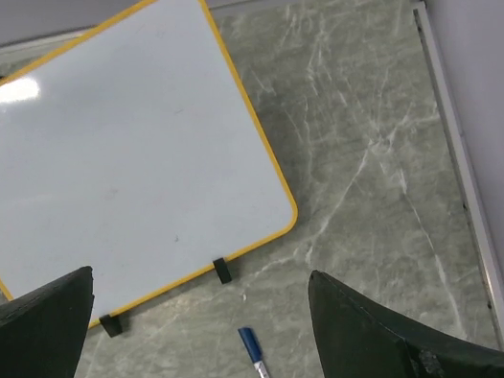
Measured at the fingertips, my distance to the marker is 30 centimeters.
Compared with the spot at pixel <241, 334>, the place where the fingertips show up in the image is higher.
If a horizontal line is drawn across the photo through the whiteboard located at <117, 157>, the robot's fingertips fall below it.
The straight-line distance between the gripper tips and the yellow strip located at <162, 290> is 30 centimeters.
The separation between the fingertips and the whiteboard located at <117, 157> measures 28 centimeters.
